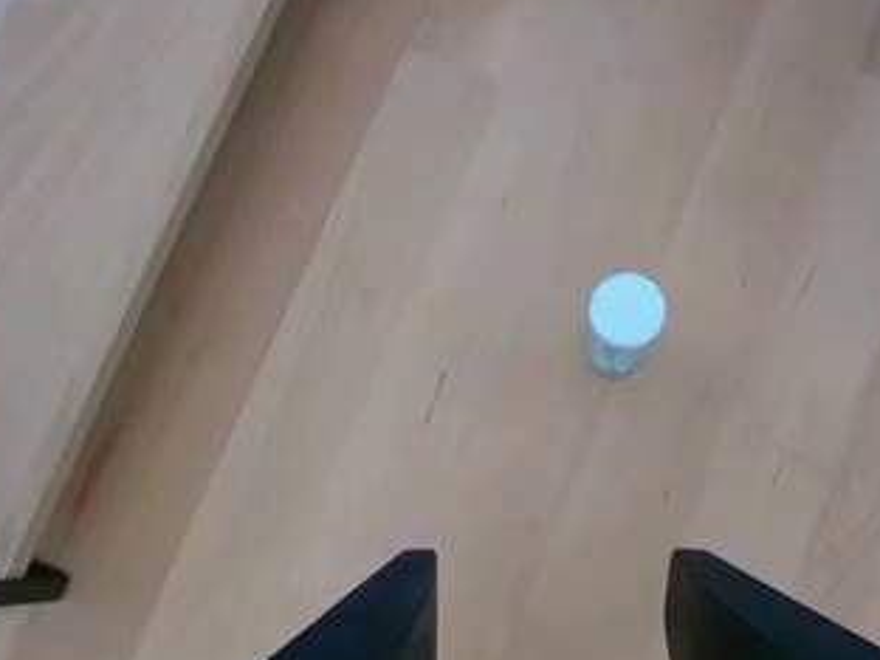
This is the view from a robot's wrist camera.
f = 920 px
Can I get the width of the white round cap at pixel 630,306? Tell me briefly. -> The true width of the white round cap at pixel 630,306 is 2.6 centimetres.
